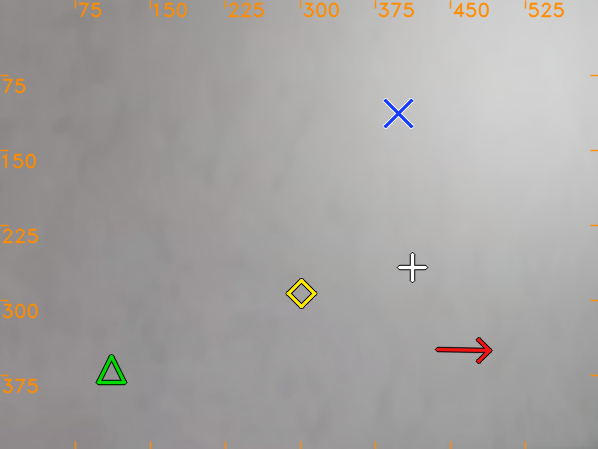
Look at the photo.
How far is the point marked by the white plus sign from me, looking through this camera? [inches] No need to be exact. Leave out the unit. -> 28
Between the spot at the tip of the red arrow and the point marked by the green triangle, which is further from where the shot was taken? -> spot at the tip of the red arrow
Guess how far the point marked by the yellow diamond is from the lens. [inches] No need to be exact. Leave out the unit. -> 27
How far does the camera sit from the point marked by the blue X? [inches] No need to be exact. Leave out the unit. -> 26
